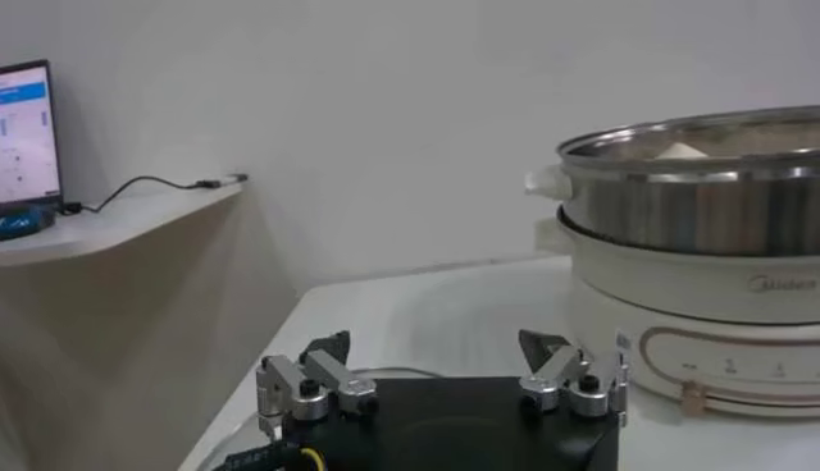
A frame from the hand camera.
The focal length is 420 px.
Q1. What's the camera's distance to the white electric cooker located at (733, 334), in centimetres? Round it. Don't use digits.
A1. Thirty-two centimetres

